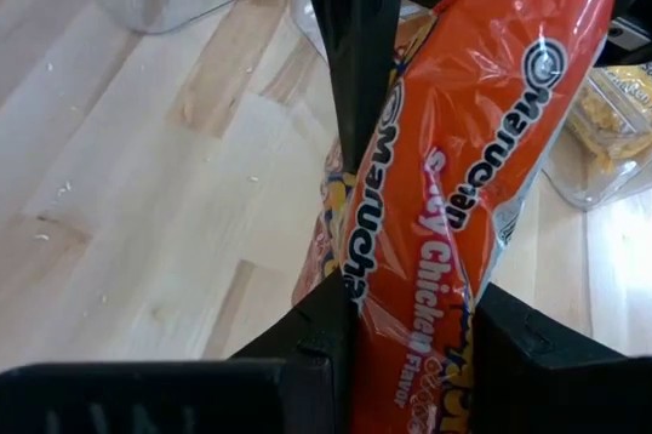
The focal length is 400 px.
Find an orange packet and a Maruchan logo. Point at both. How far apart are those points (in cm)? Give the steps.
Orange packet: at (480, 98), depth ≈ 7.0 cm
Maruchan logo: at (545, 60), depth ≈ 7.0 cm
Difference in the image plane ≈ 1.3 cm
Depth difference = 7.0 - 7.0 = 0.0 cm
Total distance = sqrt(difference in the image plane^2 + depth difference^2) = sqrt(1.3^2 + 0.0^2) = 1.3 cm
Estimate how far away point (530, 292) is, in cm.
30.9
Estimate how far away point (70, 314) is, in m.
0.22
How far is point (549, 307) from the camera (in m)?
0.31
